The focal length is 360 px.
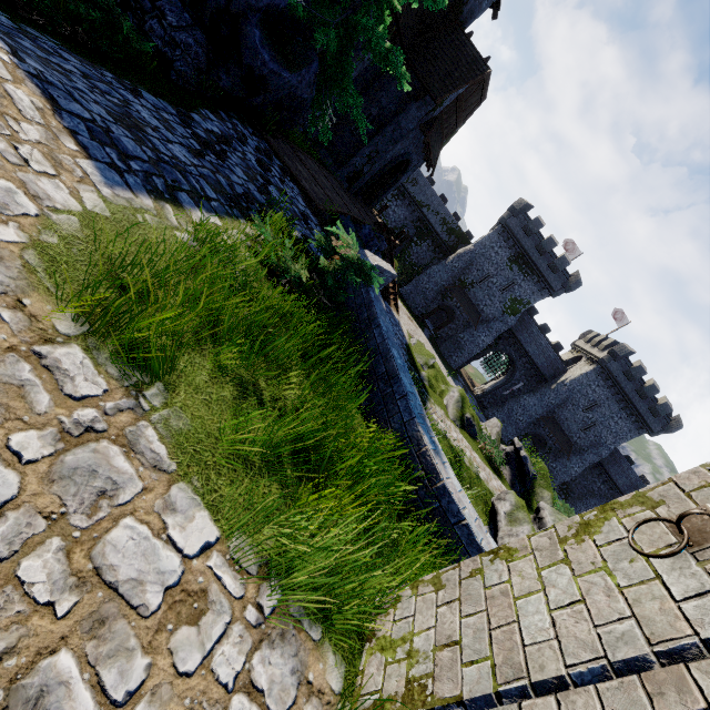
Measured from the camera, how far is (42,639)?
1361 mm

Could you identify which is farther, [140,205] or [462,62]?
[462,62]

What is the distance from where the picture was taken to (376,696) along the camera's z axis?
2.15 metres

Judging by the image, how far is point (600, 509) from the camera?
7.55 ft

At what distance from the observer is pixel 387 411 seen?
4.84 metres

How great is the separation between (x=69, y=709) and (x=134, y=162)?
442 centimetres

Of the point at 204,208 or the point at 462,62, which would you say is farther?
the point at 462,62

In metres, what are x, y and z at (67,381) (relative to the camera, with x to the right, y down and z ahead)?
(-1.62, 0.15, 2.00)

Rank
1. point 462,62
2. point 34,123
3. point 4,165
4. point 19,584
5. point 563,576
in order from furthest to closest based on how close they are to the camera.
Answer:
point 462,62 → point 34,123 → point 4,165 → point 563,576 → point 19,584

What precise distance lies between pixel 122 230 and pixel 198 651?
313 centimetres

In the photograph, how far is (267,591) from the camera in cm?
221

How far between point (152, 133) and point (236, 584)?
18.0 feet

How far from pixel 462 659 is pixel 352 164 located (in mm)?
20743

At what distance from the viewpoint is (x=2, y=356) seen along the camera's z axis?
1822mm

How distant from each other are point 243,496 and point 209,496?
0.91 ft

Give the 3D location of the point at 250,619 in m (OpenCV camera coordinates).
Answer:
(-0.60, 1.51, 2.03)

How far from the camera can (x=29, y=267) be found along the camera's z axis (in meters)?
2.18

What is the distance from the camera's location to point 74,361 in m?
2.10

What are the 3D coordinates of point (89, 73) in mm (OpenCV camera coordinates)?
(-3745, -3964, 5004)

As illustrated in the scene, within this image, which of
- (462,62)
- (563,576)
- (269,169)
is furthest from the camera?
(462,62)

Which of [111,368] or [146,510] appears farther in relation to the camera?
[111,368]

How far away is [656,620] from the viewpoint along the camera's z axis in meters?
1.60

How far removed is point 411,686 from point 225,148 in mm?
8234
